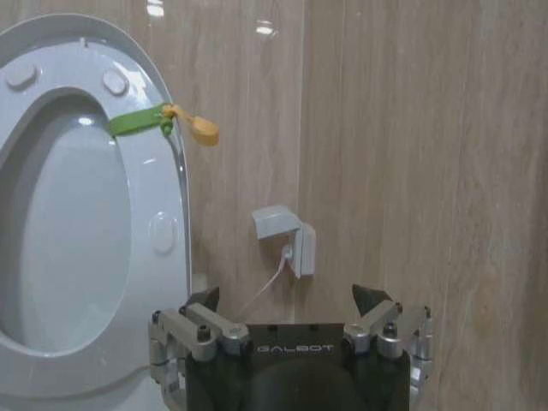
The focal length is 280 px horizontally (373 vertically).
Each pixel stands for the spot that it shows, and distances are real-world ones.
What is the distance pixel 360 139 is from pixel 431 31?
0.19 metres

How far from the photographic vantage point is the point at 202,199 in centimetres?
73.5

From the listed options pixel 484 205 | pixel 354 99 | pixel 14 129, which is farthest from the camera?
pixel 354 99

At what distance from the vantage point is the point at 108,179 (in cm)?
45.2

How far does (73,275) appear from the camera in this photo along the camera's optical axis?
1.423 feet

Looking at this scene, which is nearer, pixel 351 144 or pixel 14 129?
pixel 14 129

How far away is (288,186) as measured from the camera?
77.7cm

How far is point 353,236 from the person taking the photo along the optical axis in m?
0.55

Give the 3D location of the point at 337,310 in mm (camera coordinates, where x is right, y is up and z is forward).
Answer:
(131, -169, 617)

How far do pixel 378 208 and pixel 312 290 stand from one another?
32.8cm

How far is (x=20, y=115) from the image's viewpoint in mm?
405

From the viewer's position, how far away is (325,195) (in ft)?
2.25

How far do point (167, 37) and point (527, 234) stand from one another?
77.0 centimetres

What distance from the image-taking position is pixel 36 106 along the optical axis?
0.42m

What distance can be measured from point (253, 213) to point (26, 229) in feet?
1.49

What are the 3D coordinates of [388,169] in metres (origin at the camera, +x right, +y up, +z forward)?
(0.177, 0.048, 0.448)

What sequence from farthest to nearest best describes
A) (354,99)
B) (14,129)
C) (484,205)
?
(354,99), (14,129), (484,205)

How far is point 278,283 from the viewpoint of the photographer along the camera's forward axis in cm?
76.5

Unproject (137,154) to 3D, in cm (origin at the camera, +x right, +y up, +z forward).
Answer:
(-21.7, 6.2, 42.3)

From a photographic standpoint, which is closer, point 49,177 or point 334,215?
point 49,177

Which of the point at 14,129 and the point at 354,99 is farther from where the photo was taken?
the point at 354,99

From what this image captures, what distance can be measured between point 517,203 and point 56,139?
0.62m

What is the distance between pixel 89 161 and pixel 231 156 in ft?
1.16
